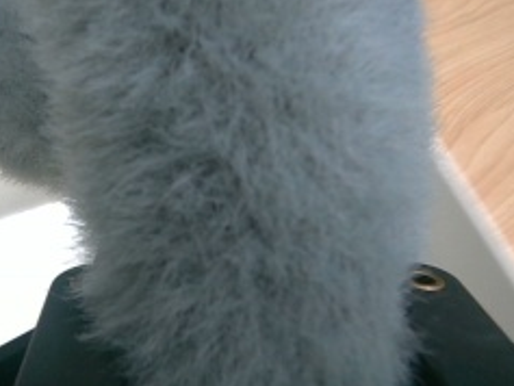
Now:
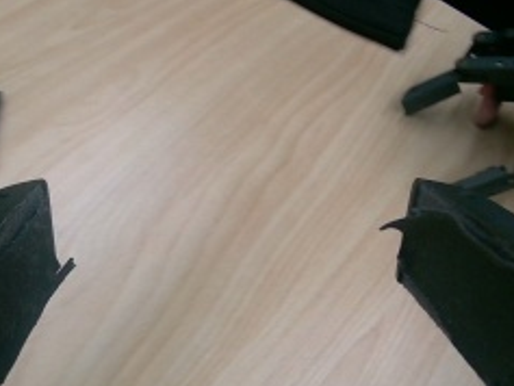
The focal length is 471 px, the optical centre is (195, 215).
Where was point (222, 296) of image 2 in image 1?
[505, 199]
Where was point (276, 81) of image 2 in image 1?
out of view
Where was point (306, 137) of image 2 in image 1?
out of view
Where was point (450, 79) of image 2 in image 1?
out of view
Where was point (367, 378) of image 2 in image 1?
out of view
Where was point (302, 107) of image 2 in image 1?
out of view
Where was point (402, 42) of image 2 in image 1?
out of view
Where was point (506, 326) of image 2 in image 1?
on the gripper
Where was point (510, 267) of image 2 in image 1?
on the gripper
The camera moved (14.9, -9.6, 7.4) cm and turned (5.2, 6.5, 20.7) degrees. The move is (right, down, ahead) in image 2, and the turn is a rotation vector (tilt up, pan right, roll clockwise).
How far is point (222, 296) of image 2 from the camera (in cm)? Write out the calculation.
Match in image 1: (505, 199)
Lens distortion: small
Without the rotation = (505, 199) rotated by (-5.2, -6.5, -20.7) degrees = (416, 149)
Parallax in x = 416 - 222 = 194 px
Pixels from centre = 416 - 195 = 221 px
Depth = (focal length · move right - pixels from centre · move ahead) / parallax = (471 · 14.9 - 221 · 7.4) / 194 = (7017.9 - 1635.4) / 194 = 5382.5 / 194 = 27.7 cm
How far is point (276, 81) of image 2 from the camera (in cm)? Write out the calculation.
Match in image 1: out of view, so can't triangulate
Estimated depth ≈ 37.3 cm
